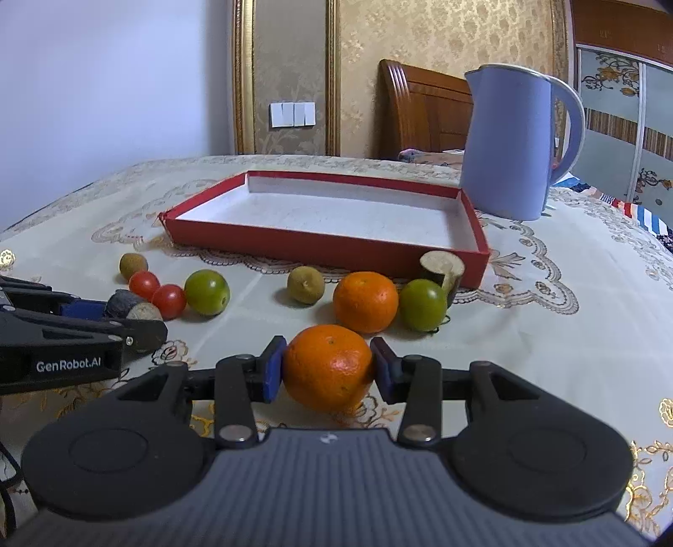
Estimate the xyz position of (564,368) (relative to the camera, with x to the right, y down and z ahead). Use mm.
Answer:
(164, 71, 163)

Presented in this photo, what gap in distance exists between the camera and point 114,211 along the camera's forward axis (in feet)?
1.427

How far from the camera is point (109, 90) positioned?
2.388 feet

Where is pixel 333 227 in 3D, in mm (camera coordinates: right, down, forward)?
(7, -44, 355)

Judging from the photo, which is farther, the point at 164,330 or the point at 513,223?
the point at 513,223

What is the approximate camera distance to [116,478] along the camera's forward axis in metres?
0.036

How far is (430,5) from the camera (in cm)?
111.8

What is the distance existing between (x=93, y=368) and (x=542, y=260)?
40.1cm

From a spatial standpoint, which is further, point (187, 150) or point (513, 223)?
point (187, 150)

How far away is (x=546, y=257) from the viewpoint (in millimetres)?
301

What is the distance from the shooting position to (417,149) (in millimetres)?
1274

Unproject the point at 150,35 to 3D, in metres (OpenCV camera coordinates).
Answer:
(-0.611, -0.794, 0.729)

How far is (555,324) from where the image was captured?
20.3 centimetres

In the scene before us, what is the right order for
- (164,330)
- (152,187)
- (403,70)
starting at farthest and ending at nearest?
1. (403,70)
2. (152,187)
3. (164,330)

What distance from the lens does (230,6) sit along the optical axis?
0.772 metres

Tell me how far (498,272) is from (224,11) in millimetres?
1211

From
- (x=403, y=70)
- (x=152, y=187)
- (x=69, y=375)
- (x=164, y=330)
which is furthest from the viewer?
(x=403, y=70)

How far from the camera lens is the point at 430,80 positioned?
4.102ft

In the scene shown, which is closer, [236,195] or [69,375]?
[69,375]

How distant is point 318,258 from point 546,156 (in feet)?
1.273

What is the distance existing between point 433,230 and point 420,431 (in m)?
0.321

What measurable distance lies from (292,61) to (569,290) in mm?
1113

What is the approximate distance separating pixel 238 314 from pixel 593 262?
1.349 ft
